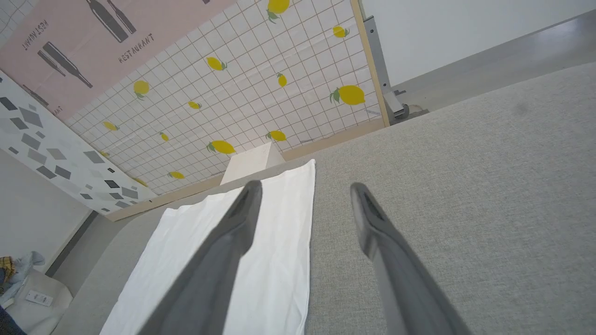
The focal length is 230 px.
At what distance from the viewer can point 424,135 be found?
32.2 cm

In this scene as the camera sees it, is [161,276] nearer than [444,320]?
No

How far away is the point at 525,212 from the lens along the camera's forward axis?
0.640ft

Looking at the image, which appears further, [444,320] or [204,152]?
[204,152]

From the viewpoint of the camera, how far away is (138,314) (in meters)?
0.320

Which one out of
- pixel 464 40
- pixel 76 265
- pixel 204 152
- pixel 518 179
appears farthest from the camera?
pixel 76 265

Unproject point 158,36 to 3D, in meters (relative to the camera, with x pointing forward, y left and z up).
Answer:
(0.732, 0.457, 0.425)

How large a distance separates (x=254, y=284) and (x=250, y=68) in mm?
714

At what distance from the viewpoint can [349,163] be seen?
34.9cm

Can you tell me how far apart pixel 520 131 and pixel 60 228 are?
2.438 metres

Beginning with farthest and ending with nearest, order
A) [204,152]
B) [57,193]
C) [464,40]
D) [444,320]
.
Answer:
[57,193]
[204,152]
[464,40]
[444,320]

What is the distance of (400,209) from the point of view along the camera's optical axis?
0.253 meters

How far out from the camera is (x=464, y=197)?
23.0 centimetres

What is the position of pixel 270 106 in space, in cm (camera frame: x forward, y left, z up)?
(87.9, 10.5, 22.9)

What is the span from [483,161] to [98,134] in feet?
4.485

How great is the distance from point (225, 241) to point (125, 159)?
1.337 meters

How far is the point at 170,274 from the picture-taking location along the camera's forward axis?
0.351m

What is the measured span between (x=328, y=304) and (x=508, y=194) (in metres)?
0.202

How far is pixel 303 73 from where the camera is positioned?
2.574ft

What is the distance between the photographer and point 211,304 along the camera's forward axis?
62 mm

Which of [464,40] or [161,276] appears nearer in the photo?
[161,276]

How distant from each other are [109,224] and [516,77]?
237.4cm

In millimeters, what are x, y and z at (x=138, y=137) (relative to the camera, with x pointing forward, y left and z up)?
(1025, 725, 129)
